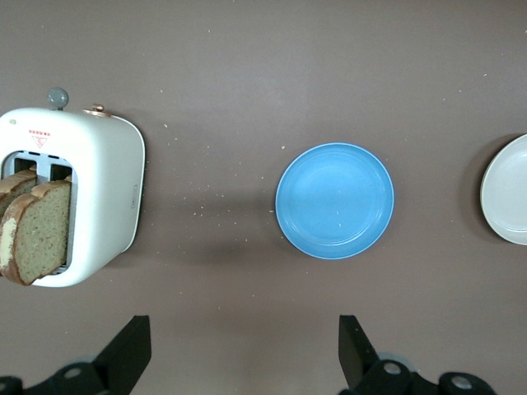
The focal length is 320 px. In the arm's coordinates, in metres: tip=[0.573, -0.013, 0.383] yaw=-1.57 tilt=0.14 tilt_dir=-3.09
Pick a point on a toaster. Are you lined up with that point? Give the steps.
Toaster: pixel (92, 146)
Where the gripper would land: (258, 186)
Offset right in the image ≈ -0.193 m
Offset up in the image ≈ 0.081 m
Image right, in the arm's axes = (cos(yaw), sin(yaw)) = (cos(-1.57), sin(-1.57)) = (0.001, -1.000)
Image up, in the arm's axes = (-sin(yaw), cos(yaw)) = (1.000, 0.001)
Move = offset right * image right + offset up * image up = -0.193 * (0.001, -1.000) + 0.081 * (1.000, 0.001) = (0.081, 0.193) m
New position = tip + move = (0.573, -0.013) + (0.081, 0.193) = (0.654, 0.180) m
Length of the move = sqrt(0.081^2 + 0.193^2) = 0.209 m
Lined up (within 0.02 m)? 0.209 >= 0.02, so no
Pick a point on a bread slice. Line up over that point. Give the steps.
Bread slice: pixel (35, 221)
Where the gripper would land: (258, 186)
Offset right in the image ≈ -0.238 m
Offset up in the image ≈ 0.004 m
Image right, in the arm's axes = (cos(yaw), sin(yaw)) = (cos(-1.57), sin(-1.57)) = (0.001, -1.000)
Image up, in the arm's axes = (-sin(yaw), cos(yaw)) = (1.000, 0.001)
Move = offset right * image right + offset up * image up = -0.238 * (0.001, -1.000) + 0.004 * (1.000, 0.001) = (0.004, 0.238) m
New position = tip + move = (0.573, -0.013) + (0.004, 0.238) = (0.577, 0.225) m
Length of the move = sqrt(0.004^2 + 0.238^2) = 0.238 m
Lined up to begin with (within 0.02 m)? 0.238 >= 0.02, so no
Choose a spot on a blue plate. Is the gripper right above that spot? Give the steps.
Blue plate: pixel (335, 189)
Where the gripper would land: (258, 186)
Offset right in the image ≈ 0.132 m
Offset up in the image ≈ -0.008 m
Image right, in the arm's axes = (cos(yaw), sin(yaw)) = (cos(-1.57), sin(-1.57)) = (0.001, -1.000)
Image up, in the arm's axes = (-sin(yaw), cos(yaw)) = (1.000, 0.001)
Move = offset right * image right + offset up * image up = 0.132 * (0.001, -1.000) + (-0.008) * (1.000, 0.001) = (-0.008, -0.132) m
New position = tip + move = (0.573, -0.013) + (-0.008, -0.132) = (0.565, -0.145) m
Length of the move = sqrt((-0.008)^2 + (-0.132)^2) = 0.132 m
Lined up (within 0.02 m)? 0.132 >= 0.02, so no
